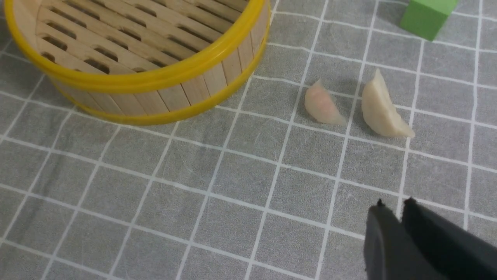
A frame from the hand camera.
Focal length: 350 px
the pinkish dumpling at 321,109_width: 0.9 inches
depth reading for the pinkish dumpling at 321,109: 11.7 inches
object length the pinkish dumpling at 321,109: 1.4 inches
